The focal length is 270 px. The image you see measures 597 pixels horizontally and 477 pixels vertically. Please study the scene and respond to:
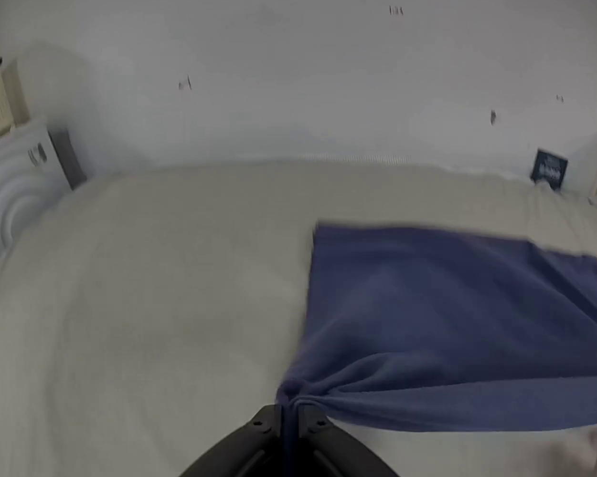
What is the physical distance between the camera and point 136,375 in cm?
22.7

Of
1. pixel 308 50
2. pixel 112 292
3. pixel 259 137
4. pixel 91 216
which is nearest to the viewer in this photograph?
pixel 112 292

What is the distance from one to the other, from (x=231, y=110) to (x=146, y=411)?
2.837ft

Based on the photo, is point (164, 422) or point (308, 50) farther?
point (308, 50)

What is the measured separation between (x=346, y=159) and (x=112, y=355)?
0.65 meters

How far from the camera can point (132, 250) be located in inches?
15.68

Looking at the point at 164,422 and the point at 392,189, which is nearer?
the point at 164,422

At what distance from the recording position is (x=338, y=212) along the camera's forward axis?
463mm

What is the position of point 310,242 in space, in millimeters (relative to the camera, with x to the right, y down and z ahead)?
(17, 6, 394)

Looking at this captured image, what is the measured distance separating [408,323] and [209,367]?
0.21m

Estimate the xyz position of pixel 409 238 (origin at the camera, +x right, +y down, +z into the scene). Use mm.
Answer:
(153, -4, 360)

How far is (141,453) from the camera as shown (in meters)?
0.16

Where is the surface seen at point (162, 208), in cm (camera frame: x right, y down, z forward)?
(-27.2, -7.0, 50.6)

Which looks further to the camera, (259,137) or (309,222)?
(259,137)

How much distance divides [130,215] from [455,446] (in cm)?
63.2

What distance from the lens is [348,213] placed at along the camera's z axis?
1.506ft

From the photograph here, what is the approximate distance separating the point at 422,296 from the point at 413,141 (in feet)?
2.27

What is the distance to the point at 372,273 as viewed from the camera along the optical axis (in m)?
0.31

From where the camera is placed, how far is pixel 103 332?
0.885 ft

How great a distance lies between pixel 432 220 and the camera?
1.471 ft

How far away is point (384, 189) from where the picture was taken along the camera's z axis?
541 millimetres

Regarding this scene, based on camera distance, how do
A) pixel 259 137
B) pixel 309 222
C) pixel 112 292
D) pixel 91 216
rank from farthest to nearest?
1. pixel 259 137
2. pixel 91 216
3. pixel 309 222
4. pixel 112 292

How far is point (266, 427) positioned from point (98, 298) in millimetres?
366
